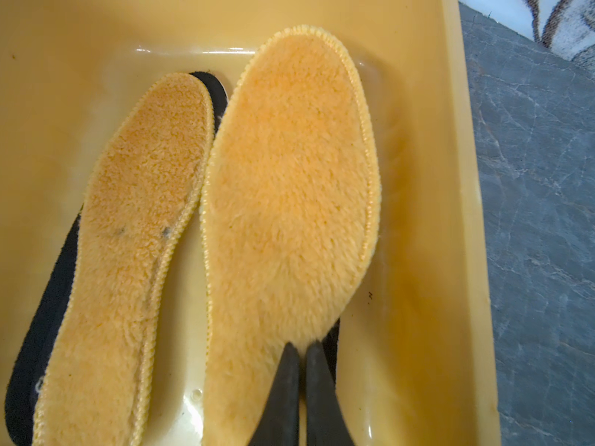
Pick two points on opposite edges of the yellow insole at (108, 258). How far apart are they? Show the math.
Real size ≈ 5.2 cm
Opposite edges: (77, 251), (166, 272)
Apparent size = √((166 − 77)² + (272 − 251)²) = 91 px
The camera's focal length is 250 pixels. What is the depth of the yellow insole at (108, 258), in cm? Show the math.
Depth = focal length × real size ÷ apparent size = 250 × 5.2 ÷ 91 = 14.3 cm
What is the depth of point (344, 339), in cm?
14.9
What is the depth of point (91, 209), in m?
0.145
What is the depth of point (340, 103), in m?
0.109
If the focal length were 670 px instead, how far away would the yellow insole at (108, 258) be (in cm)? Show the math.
Depth = focal length × real size ÷ apparent size = 670 × 5.2 ÷ 91 = 38.3 cm
